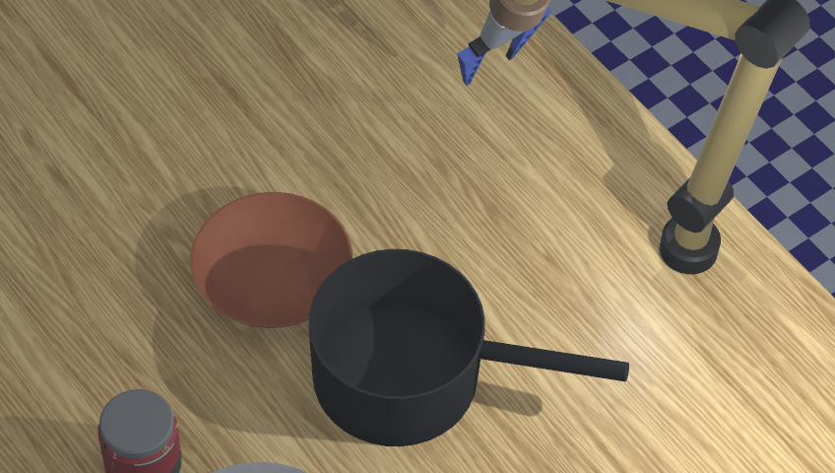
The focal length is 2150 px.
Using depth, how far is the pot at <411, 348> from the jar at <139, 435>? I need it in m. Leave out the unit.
0.36
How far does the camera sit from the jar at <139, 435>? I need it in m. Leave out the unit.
2.35
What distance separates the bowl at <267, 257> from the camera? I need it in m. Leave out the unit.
2.60
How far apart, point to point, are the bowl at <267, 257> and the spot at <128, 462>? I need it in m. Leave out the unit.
0.36
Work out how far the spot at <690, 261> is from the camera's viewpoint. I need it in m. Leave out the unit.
2.59
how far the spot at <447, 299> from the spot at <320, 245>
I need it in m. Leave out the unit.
0.18
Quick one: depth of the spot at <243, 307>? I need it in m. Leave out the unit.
2.56
